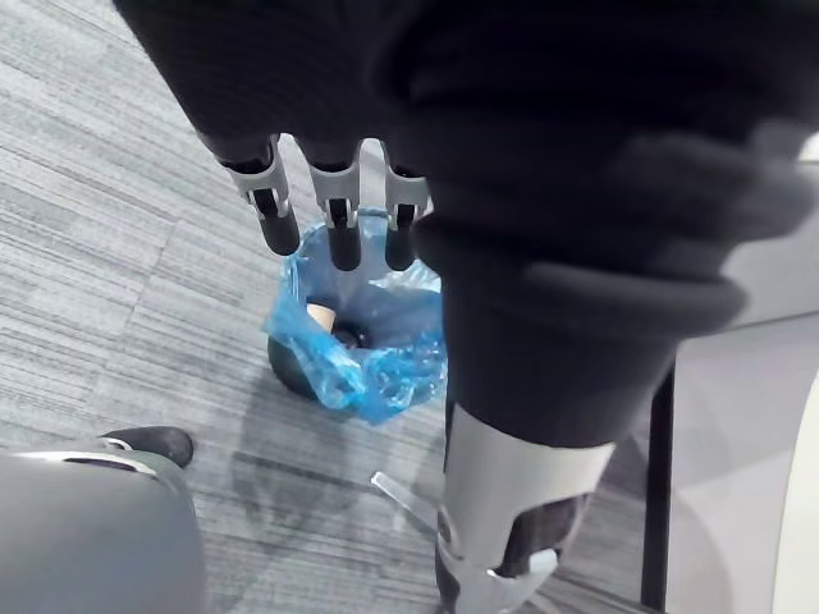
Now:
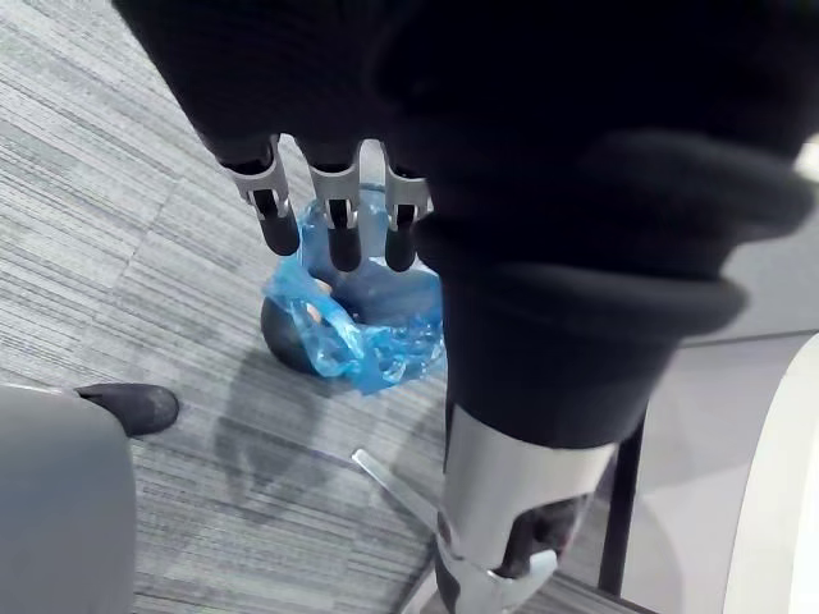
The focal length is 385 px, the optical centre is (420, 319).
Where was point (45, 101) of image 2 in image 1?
[41, 161]
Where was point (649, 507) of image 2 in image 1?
[687, 505]
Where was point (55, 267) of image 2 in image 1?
[63, 321]
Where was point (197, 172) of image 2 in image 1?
[194, 212]
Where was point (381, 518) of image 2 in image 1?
[407, 541]
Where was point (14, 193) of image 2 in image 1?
[18, 253]
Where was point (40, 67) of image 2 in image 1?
[34, 128]
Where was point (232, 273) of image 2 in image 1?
[235, 307]
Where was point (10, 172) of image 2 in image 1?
[13, 232]
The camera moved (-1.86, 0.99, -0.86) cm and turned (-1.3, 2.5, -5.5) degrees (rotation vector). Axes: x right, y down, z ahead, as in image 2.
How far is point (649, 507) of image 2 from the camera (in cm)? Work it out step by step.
Match in image 1: (687, 505)
Lens distortion: small
Without the rotation = (687, 505) rotated by (1.3, -2.5, 5.5) degrees = (642, 512)
Disparity in x = 642 − 649 = -7 px, too small to triangulate
Estimated depth ≈ 92.3 cm
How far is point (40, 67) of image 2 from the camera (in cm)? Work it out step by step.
Match in image 1: (34, 128)
Lens distortion: too large to triangulate
Estimated depth ≈ 48.9 cm
